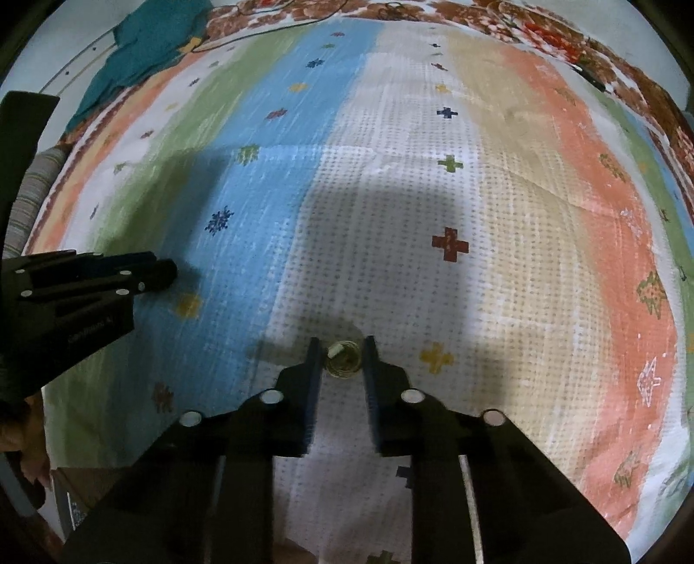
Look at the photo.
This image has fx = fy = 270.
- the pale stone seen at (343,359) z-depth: 11.9 cm.
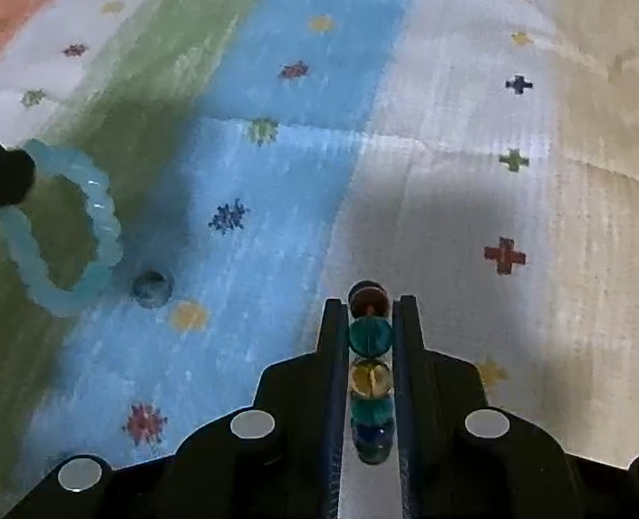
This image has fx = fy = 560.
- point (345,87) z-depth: 33.2 cm.
